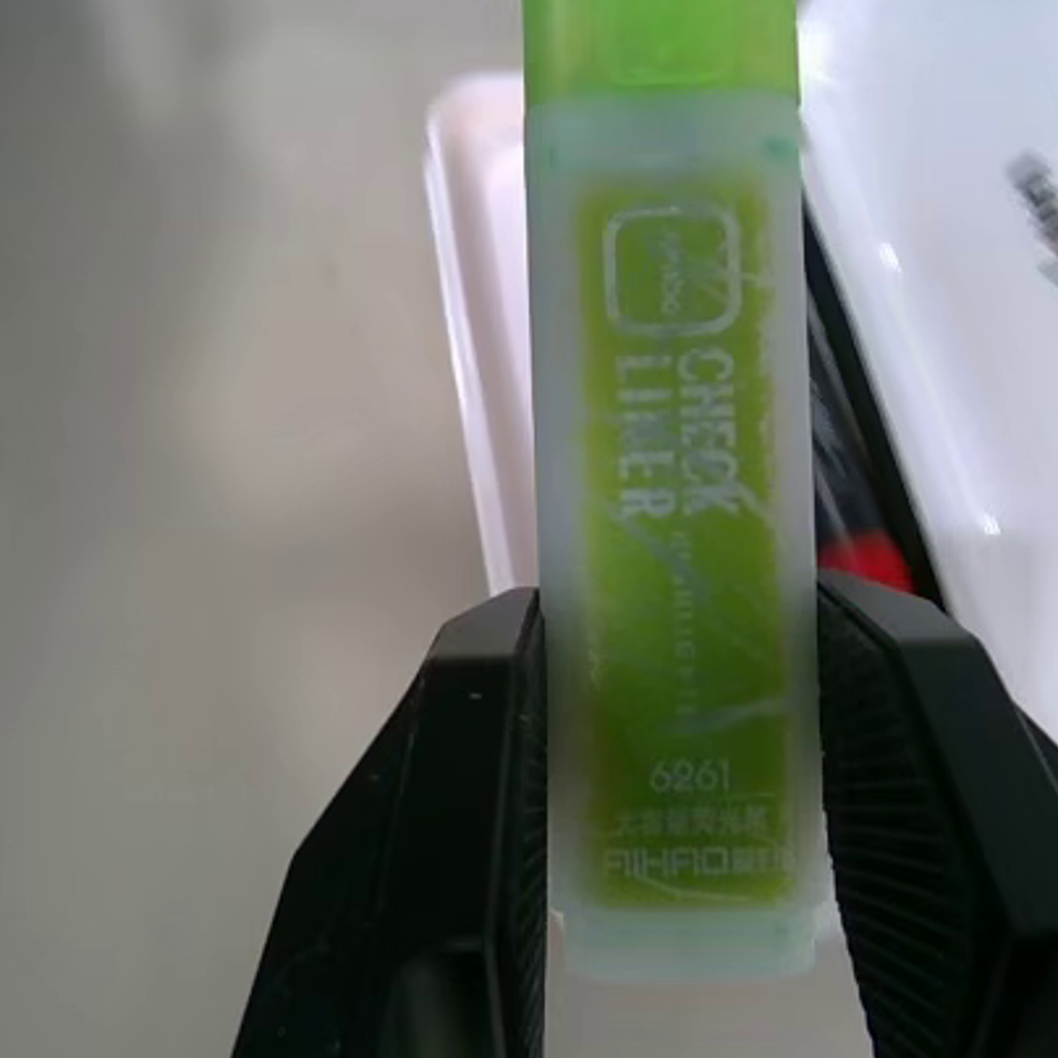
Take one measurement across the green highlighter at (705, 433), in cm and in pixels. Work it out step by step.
Physical size: about 2.4 cm
Edge pixels: (537, 439), (809, 430)
Size in pixels = sqrt((809 - 537)^2 + (439 - 430)^2) = 272 px
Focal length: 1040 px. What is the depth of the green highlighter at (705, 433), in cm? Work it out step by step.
Depth = focal length * physical size / size in pixels = 1040 * 2.4 / 272 = 9.2 cm
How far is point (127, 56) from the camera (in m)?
0.242
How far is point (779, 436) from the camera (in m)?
0.087
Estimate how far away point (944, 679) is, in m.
0.072
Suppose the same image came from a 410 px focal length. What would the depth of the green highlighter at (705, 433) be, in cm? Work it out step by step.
Depth = focal length * physical size / size in pixels = 410 * 2.4 / 272 = 3.6 cm
